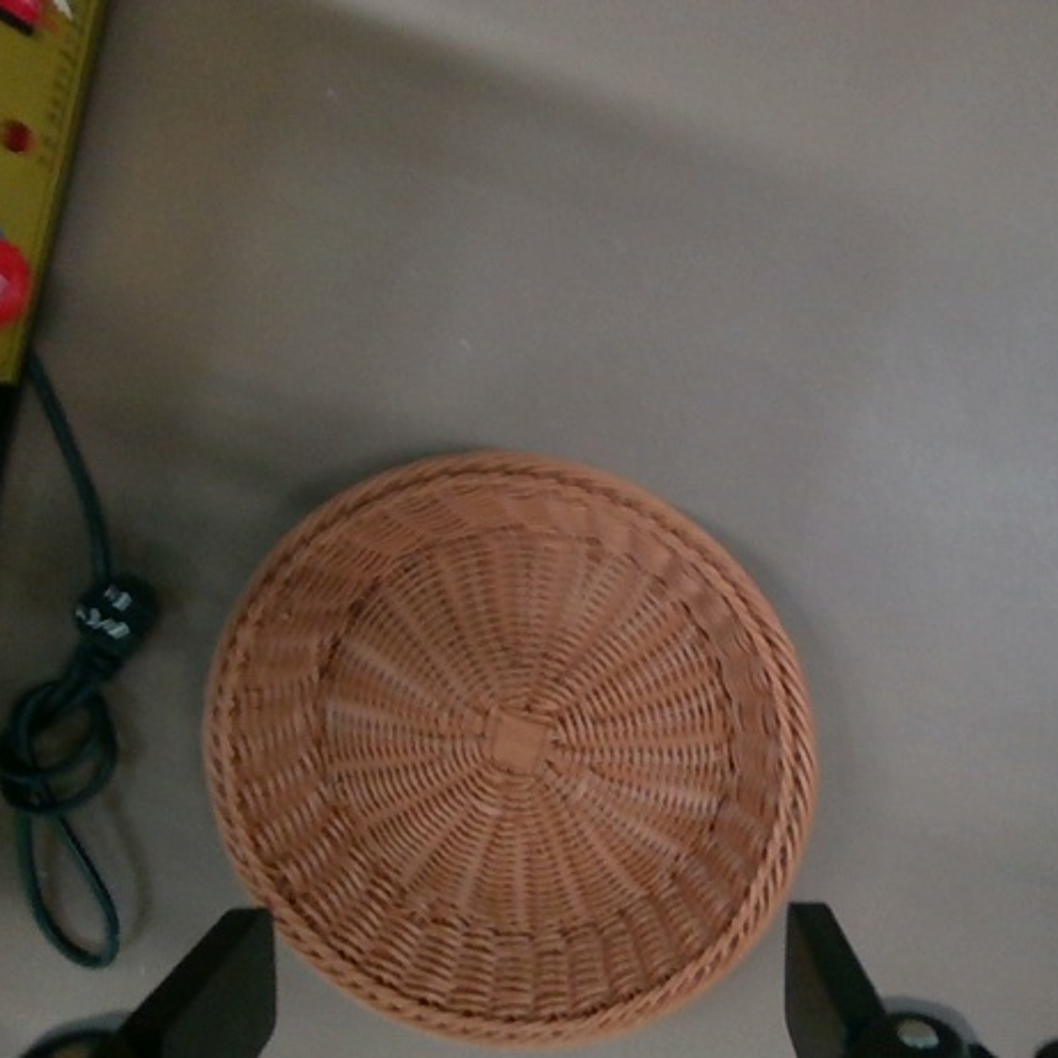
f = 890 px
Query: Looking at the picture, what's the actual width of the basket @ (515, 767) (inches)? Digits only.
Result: 11.5
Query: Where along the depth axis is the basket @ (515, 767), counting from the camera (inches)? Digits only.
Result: 18.2
